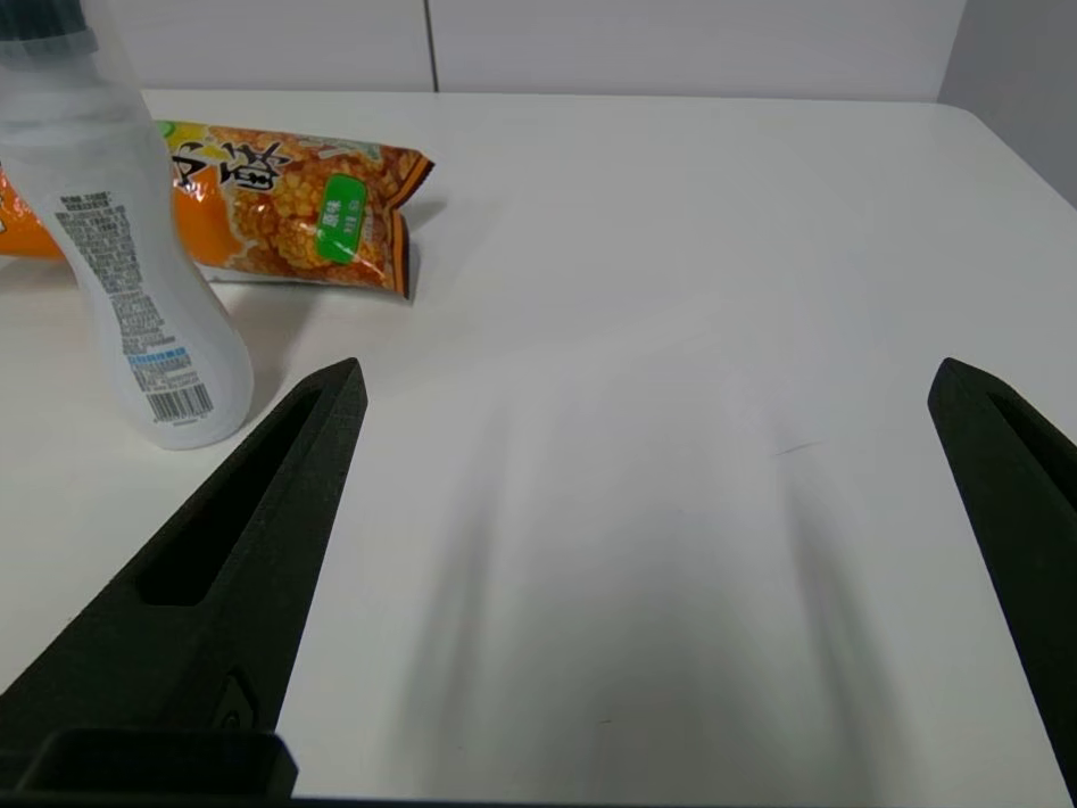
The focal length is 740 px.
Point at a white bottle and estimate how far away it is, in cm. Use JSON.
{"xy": [133, 273], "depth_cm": 23.6}
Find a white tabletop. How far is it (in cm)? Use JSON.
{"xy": [712, 263], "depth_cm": 39.5}
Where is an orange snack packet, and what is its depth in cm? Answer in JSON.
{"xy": [291, 209], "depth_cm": 33.8}
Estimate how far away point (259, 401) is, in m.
0.310
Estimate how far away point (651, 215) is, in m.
0.431
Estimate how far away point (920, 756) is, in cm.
21.3
